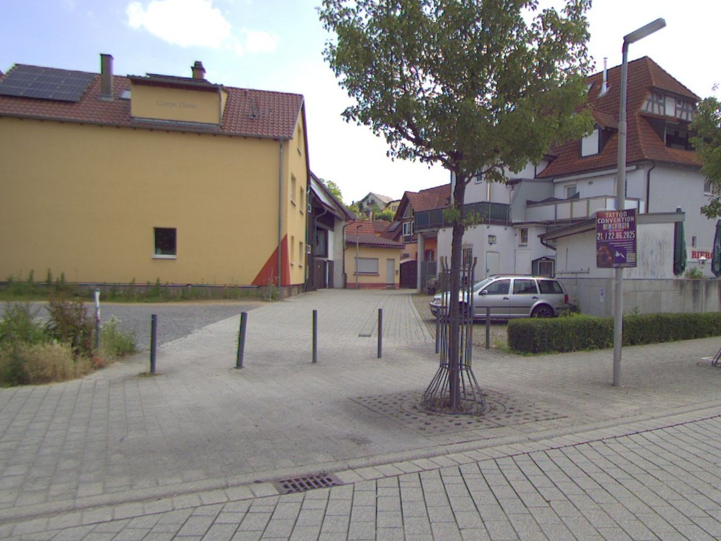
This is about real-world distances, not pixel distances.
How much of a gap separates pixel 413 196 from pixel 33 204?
37019 mm

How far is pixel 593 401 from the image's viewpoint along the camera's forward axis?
7046 millimetres

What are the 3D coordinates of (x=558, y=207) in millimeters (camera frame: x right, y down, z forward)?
(10641, -3278, 29387)

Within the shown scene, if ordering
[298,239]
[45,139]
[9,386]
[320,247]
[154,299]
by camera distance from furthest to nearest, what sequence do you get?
[320,247] > [298,239] > [45,139] > [154,299] > [9,386]

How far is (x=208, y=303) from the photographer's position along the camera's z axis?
19913 mm

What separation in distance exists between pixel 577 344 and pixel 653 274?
4957 millimetres

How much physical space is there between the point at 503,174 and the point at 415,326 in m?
8.40

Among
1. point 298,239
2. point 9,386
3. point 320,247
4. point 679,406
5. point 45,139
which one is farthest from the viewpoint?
point 320,247

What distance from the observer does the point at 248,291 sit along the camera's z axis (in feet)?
77.2

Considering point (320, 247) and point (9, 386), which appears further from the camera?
point (320, 247)

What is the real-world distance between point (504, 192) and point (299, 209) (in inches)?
476

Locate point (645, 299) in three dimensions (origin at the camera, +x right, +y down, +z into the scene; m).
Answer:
(8.11, 0.78, 15.24)

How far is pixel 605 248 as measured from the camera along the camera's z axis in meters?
8.38

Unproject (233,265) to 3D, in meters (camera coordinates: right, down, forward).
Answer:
(-5.34, -0.17, 24.69)

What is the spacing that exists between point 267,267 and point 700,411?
18.5 metres

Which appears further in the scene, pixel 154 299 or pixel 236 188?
pixel 236 188

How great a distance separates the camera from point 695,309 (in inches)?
604

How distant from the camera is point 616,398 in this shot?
286 inches

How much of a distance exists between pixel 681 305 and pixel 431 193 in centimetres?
4160

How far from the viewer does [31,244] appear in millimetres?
23425

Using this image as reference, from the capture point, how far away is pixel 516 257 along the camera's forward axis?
31229 mm

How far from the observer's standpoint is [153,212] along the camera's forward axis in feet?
79.2

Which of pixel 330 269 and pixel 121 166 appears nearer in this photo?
pixel 121 166
